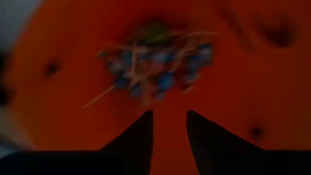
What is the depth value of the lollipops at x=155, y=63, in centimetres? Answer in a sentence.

The lollipops at x=155, y=63 have a depth from the camera of 18.9 cm.

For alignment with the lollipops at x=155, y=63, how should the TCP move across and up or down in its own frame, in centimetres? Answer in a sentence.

The planar move that aligns the end effector with the lollipops at x=155, y=63 is 1.2 cm left and 2.0 cm up.

